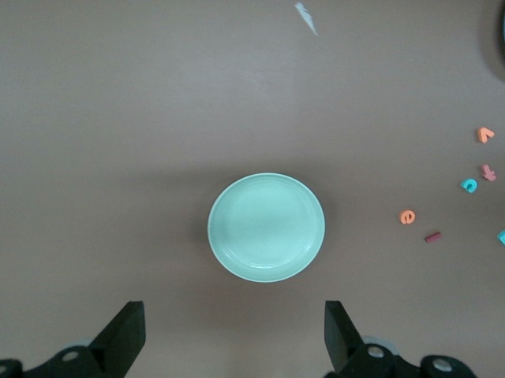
**How far in the gripper's pointing direction does the green plate near (265, 230) lie beyond the fingertips? (in cm) Just the number.**
37.3

**Left or right of the gripper: the green plate near (265, 230)?**
right

